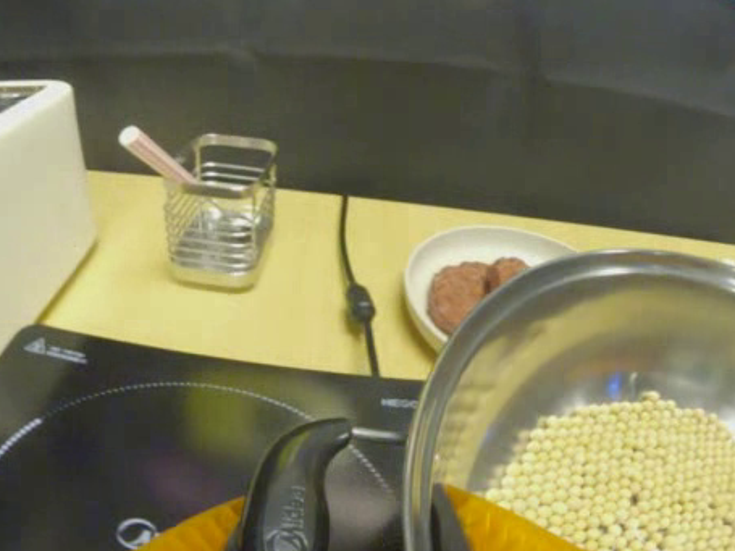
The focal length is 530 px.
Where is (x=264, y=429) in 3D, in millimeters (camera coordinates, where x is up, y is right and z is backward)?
(-88, -51, -247)

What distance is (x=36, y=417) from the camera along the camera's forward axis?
22.9cm

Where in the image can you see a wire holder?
[220,206]

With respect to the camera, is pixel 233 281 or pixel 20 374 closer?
pixel 20 374

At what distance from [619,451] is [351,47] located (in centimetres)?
49.3

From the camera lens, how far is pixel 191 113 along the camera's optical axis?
0.543 meters

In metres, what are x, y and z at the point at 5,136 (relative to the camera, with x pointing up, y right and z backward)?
(0.103, -0.247, -0.278)

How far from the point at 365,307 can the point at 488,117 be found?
31.4 centimetres

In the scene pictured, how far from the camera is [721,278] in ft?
0.757

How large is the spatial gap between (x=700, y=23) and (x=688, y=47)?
41 millimetres

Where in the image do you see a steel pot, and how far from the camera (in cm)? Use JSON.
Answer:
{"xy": [666, 343], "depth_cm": 24.3}

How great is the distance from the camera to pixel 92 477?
208 millimetres

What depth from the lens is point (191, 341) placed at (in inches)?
14.86

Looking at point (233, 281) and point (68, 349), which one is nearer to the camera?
point (68, 349)

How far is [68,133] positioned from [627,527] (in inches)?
18.82

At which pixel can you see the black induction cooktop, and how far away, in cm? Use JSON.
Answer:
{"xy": [84, 440], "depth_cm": 22.5}

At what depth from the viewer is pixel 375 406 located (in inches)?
10.44

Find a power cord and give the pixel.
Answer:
(362, 311)

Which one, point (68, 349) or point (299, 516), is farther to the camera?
point (68, 349)

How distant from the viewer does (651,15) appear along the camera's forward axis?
46.3cm

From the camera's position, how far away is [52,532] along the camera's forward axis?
176mm
